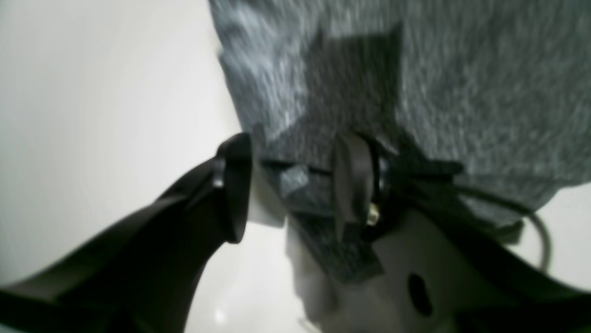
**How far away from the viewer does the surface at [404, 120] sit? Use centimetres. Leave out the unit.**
11.7

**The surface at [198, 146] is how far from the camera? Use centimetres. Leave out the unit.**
17.6

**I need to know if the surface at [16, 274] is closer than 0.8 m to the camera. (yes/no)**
Yes.

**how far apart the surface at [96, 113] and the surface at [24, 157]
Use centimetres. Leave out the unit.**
15.7

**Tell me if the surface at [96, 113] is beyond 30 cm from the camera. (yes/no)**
No.

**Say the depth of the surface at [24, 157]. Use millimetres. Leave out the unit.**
288

